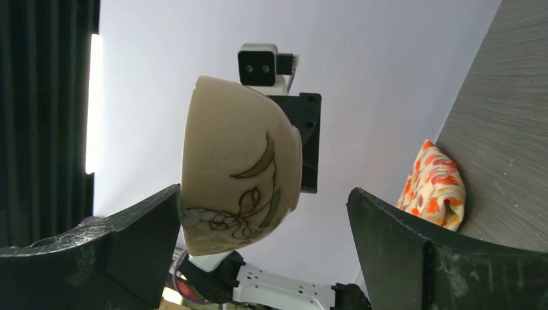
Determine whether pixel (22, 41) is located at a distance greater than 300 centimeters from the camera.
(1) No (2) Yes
1
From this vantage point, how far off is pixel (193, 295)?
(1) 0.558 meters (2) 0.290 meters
1
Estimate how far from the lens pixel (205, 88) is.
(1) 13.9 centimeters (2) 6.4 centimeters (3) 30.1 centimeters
1
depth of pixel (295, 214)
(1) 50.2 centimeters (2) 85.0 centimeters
2
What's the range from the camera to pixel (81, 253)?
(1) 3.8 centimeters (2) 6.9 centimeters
2
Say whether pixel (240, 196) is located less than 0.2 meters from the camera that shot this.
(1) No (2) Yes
2
